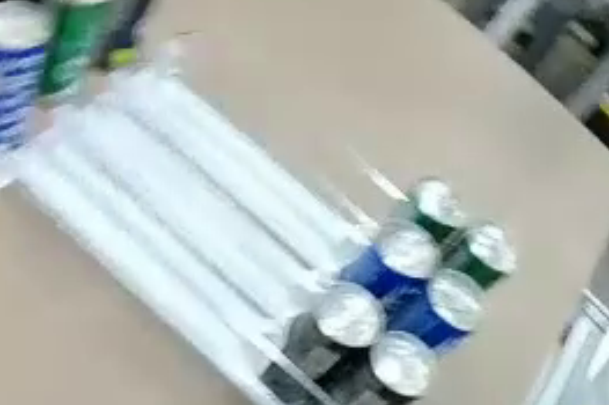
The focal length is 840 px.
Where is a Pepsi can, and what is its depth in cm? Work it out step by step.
Location: (443, 315)
Edge pixels: (417, 338), (473, 282)
Span in the image = sqrt((473 - 417)**2 + (338 - 282)**2) = 79 px
True span ~ 6.1 cm
Distance = focal length * true span / span in the image = 840 * 6.1 / 79 = 64.9 cm
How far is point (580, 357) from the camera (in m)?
1.08
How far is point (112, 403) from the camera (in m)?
0.63
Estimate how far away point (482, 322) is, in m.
0.82
